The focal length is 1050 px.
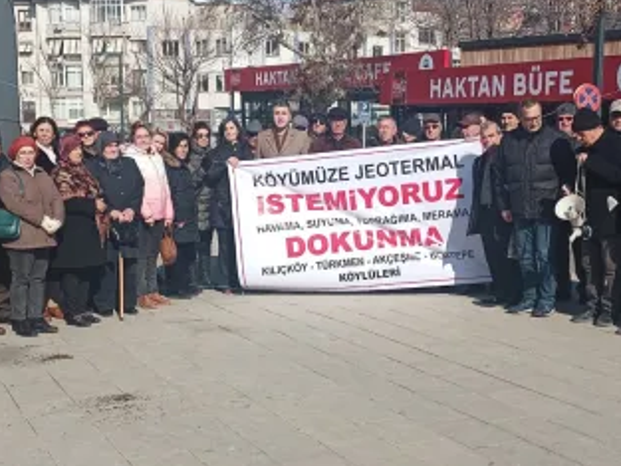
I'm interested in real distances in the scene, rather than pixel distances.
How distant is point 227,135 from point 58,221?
2621 mm

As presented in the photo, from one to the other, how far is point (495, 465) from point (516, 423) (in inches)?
32.0

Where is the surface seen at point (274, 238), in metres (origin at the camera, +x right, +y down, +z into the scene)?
(-0.38, 0.07, 11.27)

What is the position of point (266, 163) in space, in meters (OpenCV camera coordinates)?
(-0.45, -0.73, 11.14)

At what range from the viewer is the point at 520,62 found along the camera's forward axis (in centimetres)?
2946

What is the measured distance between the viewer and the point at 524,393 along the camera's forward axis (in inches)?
276

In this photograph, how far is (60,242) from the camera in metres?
9.45

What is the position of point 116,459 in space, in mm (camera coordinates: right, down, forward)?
(-1072, 1251, 5835)

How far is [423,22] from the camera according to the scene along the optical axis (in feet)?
137

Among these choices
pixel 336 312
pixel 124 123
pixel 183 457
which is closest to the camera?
pixel 183 457

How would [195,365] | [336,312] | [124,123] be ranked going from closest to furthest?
[195,365]
[336,312]
[124,123]

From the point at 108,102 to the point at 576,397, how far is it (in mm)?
73698

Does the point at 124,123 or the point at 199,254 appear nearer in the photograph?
the point at 199,254

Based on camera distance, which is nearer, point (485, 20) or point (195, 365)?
point (195, 365)

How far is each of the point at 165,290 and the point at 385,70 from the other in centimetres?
2595

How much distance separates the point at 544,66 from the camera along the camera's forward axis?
27.6m

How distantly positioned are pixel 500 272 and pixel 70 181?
13.8 feet

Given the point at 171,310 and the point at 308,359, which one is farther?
the point at 171,310

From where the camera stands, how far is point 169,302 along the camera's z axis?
10924 millimetres

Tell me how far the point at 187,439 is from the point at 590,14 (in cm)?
1526

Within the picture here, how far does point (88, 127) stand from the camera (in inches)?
397

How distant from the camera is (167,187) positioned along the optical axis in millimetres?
10414

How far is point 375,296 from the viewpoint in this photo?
1111cm
